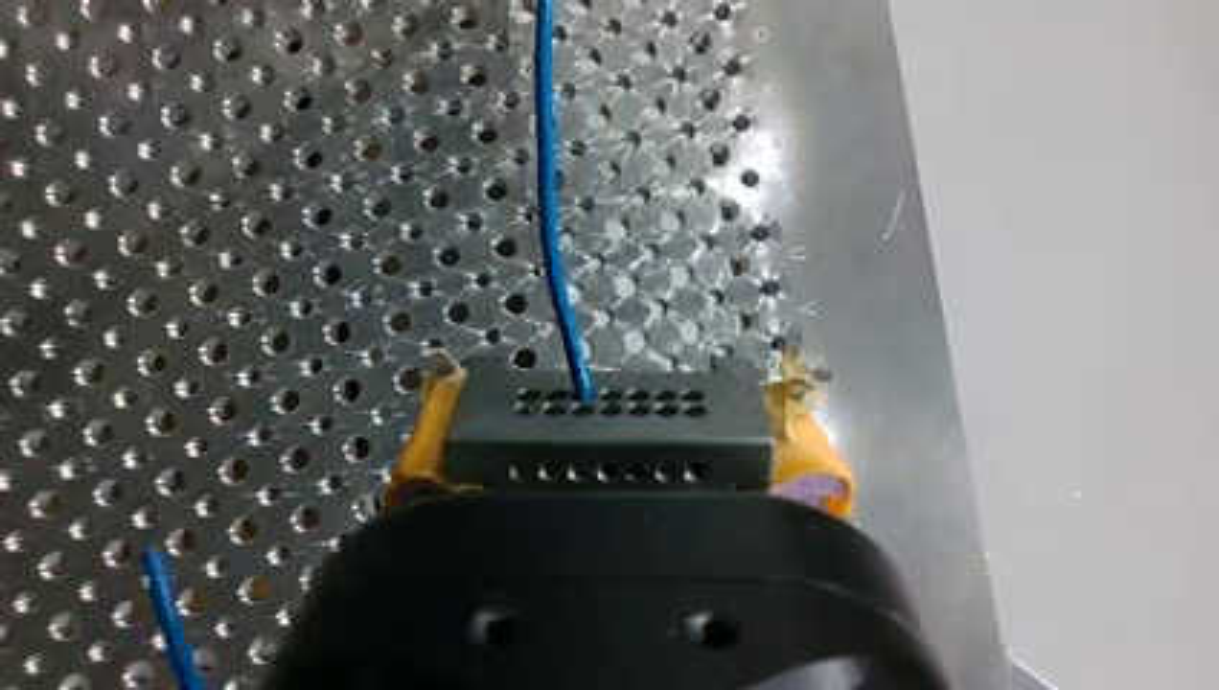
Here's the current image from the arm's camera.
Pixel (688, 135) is 0.0 cm above the work surface.
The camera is 31.3 cm above the work surface.
